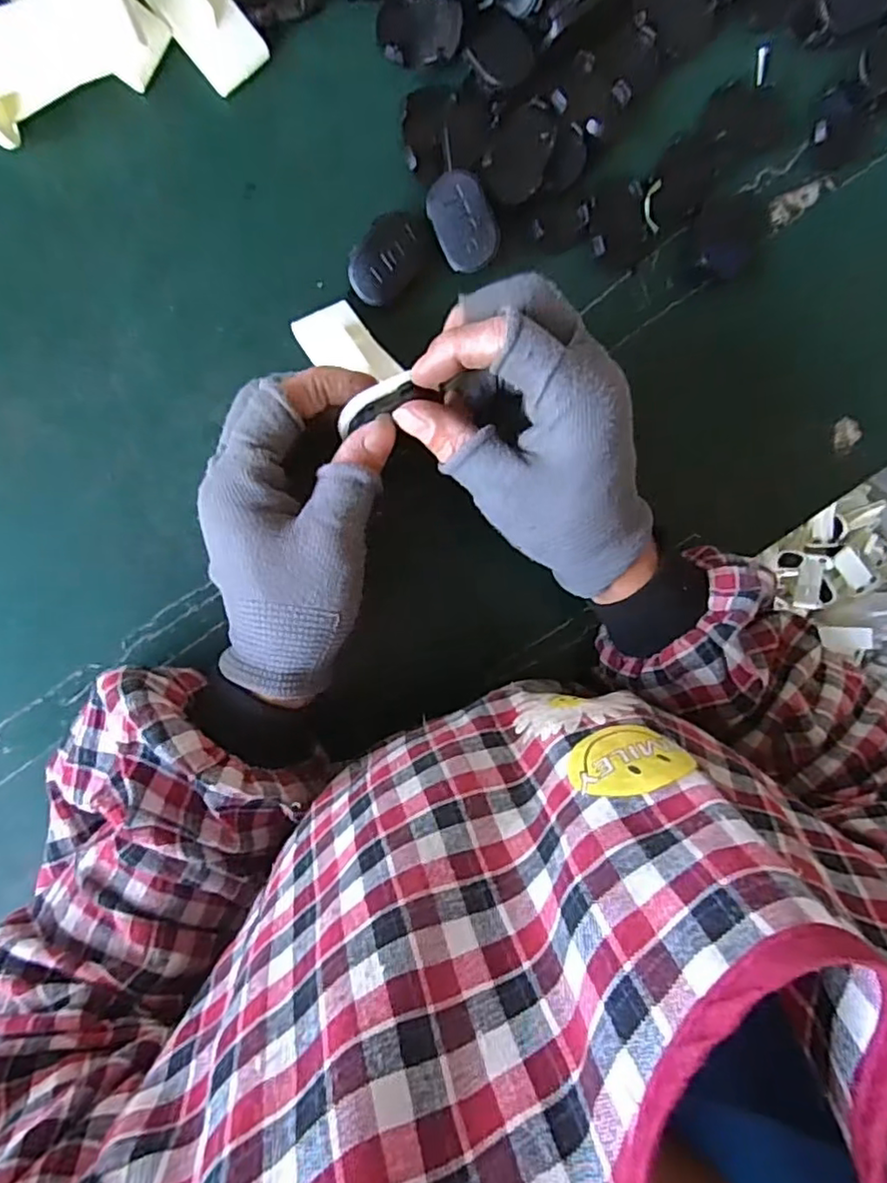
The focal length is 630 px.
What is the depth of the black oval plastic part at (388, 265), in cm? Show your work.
Edge pixels: (420, 215), (359, 301)
Actual size ~ 5.1 cm
Size in the image = sqrt((420 - 359)**2 + (301 - 215)**2) = 105 px
Depth = focal length * actual size / size in the image = 630 * 5.1 / 105 = 30.6 cm
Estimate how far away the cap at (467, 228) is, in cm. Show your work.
Edge pixels: (443, 173), (482, 269)
Actual size ~ 5.0 cm
Size in the image = sqrt((482 - 443)**2 + (269 - 173)**2) = 104 px
Depth = focal length * actual size / size in the image = 630 * 5.0 / 104 = 30.3 cm
